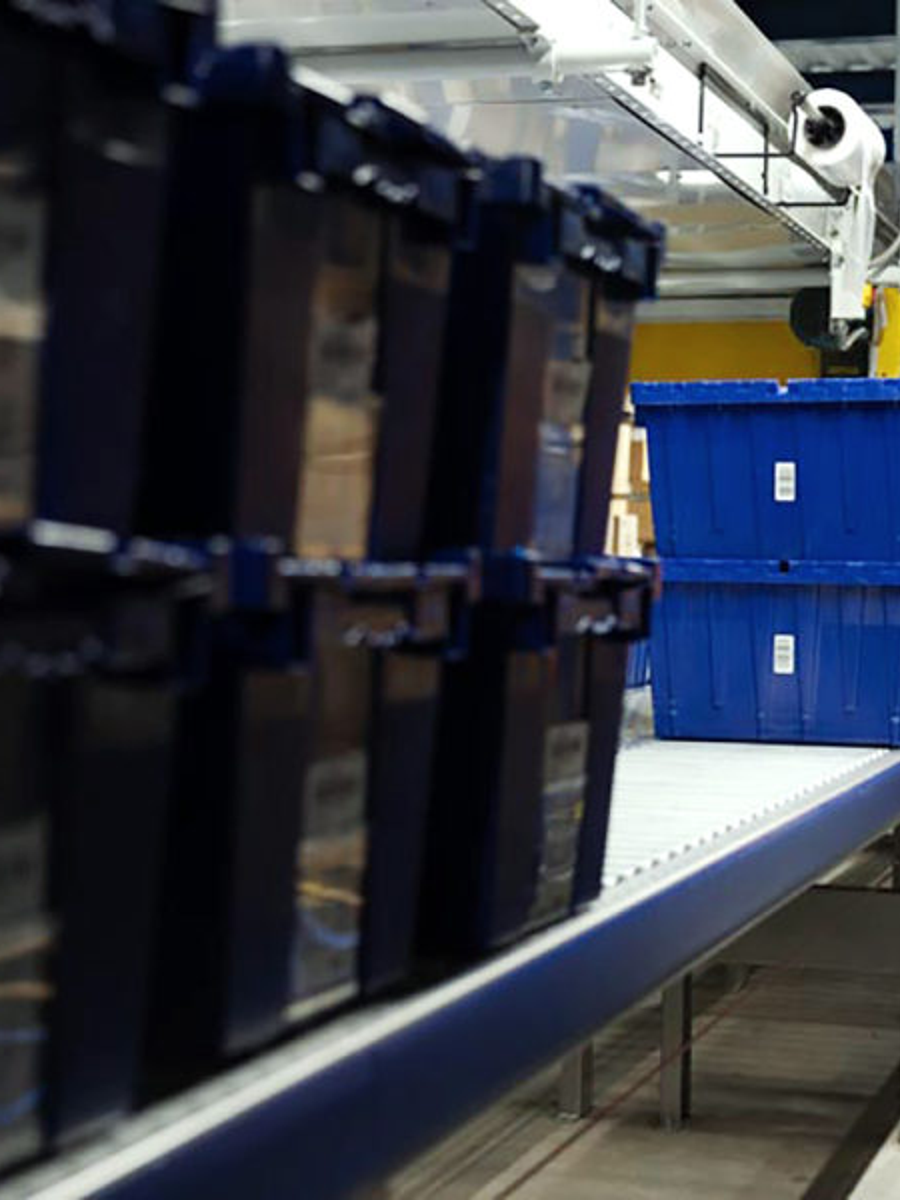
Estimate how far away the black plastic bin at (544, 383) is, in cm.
159.9
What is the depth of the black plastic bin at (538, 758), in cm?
164.8
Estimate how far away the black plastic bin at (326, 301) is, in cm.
123.0
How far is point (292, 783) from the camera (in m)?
1.303
